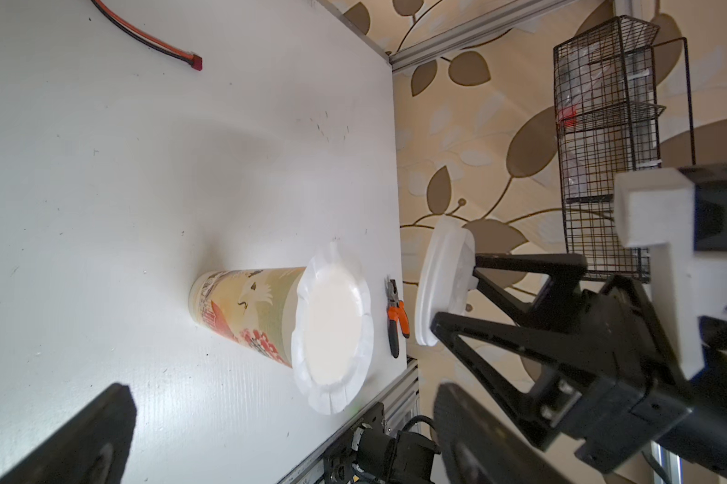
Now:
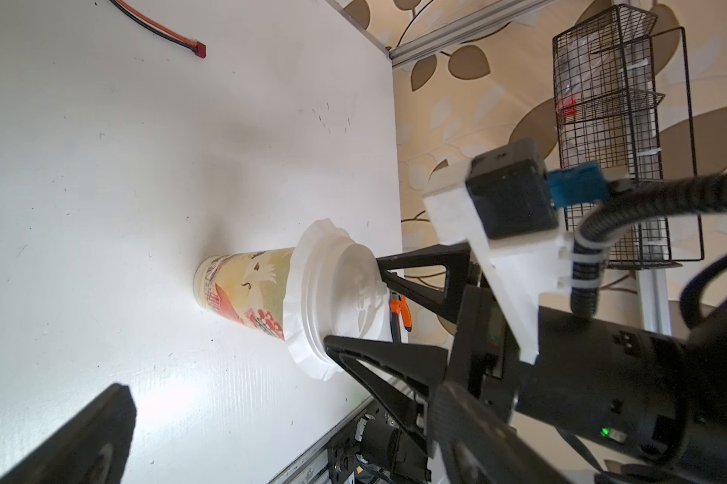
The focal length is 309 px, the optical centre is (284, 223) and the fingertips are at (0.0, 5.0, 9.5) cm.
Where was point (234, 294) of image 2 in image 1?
[229, 313]
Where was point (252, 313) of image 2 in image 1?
[248, 333]
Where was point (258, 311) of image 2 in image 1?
[253, 331]
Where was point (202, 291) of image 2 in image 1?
[197, 306]
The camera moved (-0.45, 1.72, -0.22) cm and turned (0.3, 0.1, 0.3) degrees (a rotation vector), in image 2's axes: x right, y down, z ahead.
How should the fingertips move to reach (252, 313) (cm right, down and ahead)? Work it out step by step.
Same point in image 1: (248, 333)
Lens distortion: small
With the camera's turn undone = (248, 333) rotated by (-0.3, -0.1, -0.3) degrees = (248, 335)
Disparity in y = 335 - 313 = 22 px
Pixels from centre = 335 - 223 = 112 px
Depth = (focal length * move down - pixels from centre * move ahead) / disparity = (309 * 1.72 - 112 * (-0.22)) / 22 = (531.48 - (-24.64)) / 22 = 556.12 / 22 = 25.3 cm
Right of the camera: about -2.6 cm
Down from the camera: about 7.0 cm
From the fingertips = (right, down, depth) - fingertips = (-2.6, 7.0, 25.3) - (0.0, 5.0, 9.5) = (-2.6, 2.0, 15.8) cm
If I closed now, would that point be between the fingertips? no
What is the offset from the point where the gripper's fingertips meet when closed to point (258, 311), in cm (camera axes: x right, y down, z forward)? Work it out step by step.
Same point in image 1: (253, 331)
Lens distortion: small
With the camera's turn undone = (253, 331) rotated by (-0.3, -0.1, -0.3) degrees = (253, 333)
Disparity in y = 333 - 311 = 22 px
Pixels from centre = 333 - 223 = 110 px
Depth = (focal length * move down - pixels from centre * move ahead) / disparity = (309 * 1.72 - 110 * (-0.22)) / 22 = (531.48 - (-24.2)) / 22 = 555.68 / 22 = 25.3 cm
Right of the camera: about -2.2 cm
Down from the camera: about 6.7 cm
From the fingertips = (right, down, depth) - fingertips = (-2.2, 6.7, 25.3) - (0.0, 5.0, 9.5) = (-2.2, 1.7, 15.8) cm
If I closed now, would that point be between the fingertips? no
